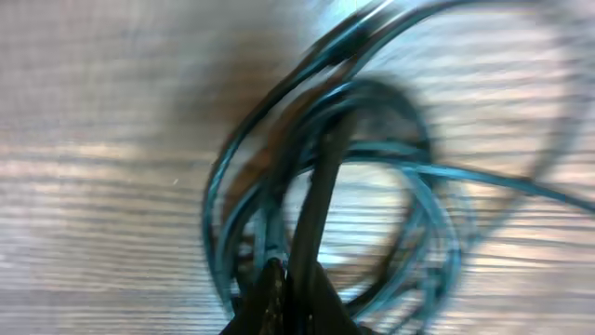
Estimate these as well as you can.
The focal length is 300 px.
Farther one, the surface at x=159, y=303 or the surface at x=218, y=130?
=> The surface at x=159, y=303, I'd say.
I need to know which of the surface at x=117, y=42 and the surface at x=469, y=202 is farther from the camera.
=> The surface at x=469, y=202 is the more distant one.
How far off is the surface at x=469, y=202 from the surface at x=117, y=42 in centimeters?
=> About 16.0 cm.
What is the direct line distance between the surface at x=218, y=130 and the surface at x=28, y=154 in centimeters?
=> I get 7.8 cm.
